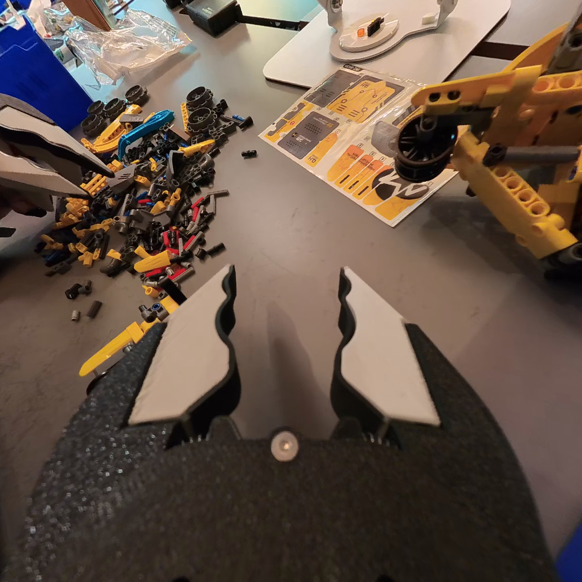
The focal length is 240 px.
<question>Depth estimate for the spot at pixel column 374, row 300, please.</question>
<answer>104 mm</answer>
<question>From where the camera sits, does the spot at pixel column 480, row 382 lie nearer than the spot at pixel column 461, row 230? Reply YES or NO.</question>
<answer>YES</answer>
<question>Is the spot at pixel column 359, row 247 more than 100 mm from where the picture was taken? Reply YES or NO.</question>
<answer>YES</answer>
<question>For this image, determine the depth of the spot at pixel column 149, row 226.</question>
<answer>250 mm</answer>
